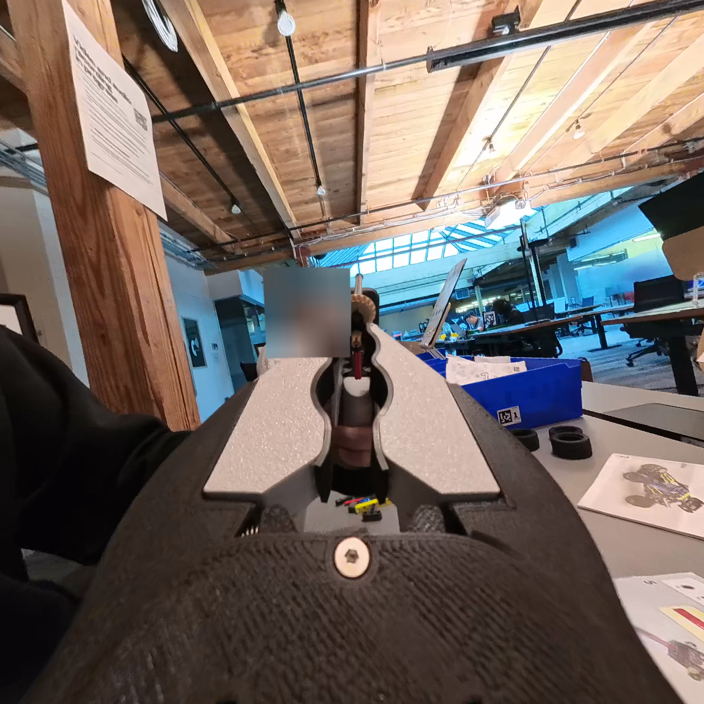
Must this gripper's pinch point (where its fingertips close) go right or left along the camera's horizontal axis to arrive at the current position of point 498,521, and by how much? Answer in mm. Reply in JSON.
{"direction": "right", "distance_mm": 29}

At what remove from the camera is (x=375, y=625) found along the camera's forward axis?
1.67 inches

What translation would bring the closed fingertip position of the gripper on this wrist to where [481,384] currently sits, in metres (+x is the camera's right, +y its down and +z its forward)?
(0.219, 0.069, 0.348)

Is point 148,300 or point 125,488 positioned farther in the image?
point 148,300

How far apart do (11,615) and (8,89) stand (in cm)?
368.7

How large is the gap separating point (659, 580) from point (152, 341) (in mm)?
962

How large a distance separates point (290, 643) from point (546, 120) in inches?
218.18

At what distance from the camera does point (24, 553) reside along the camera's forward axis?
58.8cm

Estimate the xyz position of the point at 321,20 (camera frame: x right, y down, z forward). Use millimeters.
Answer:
(-232, -2540, 2264)

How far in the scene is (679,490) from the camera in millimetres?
284

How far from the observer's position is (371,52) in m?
2.33

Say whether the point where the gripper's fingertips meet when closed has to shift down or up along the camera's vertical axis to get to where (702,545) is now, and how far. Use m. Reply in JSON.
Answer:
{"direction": "down", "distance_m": 0.161}

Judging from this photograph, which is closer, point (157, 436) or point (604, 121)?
point (157, 436)

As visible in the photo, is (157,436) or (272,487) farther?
(157,436)

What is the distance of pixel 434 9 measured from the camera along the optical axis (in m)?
2.35

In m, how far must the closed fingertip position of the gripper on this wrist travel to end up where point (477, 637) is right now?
0.12

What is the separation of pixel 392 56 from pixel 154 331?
3.33 meters

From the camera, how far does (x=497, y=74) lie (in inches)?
109.31

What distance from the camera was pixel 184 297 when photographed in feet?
14.99

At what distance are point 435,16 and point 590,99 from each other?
9.241ft

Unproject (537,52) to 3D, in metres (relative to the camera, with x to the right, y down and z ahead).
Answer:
(1.870, -3.019, 2.975)

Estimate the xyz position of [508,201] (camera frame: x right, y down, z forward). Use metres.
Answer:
(2.593, -2.507, 4.908)

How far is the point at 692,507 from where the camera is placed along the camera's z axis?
0.853 feet

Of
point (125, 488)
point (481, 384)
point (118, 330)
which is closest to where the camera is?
point (125, 488)

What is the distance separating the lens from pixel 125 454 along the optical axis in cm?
33.8

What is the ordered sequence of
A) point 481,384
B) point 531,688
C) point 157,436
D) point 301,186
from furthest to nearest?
point 301,186 > point 481,384 > point 157,436 > point 531,688

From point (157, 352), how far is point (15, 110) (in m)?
3.24
